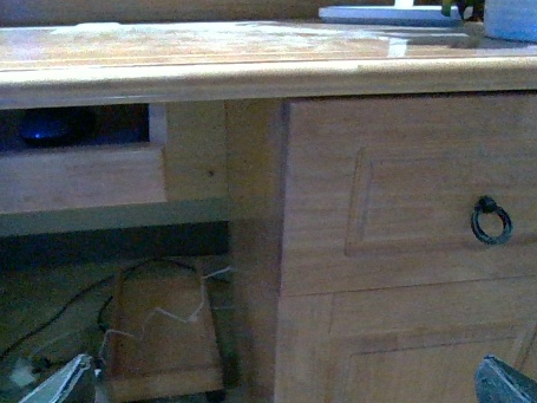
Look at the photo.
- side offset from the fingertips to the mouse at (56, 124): 16.0 cm left
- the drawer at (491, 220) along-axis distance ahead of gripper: 35.9 cm
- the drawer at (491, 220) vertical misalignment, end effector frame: 12.4 cm down
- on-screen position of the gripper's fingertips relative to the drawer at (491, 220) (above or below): below
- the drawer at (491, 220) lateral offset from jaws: 24.1 cm right
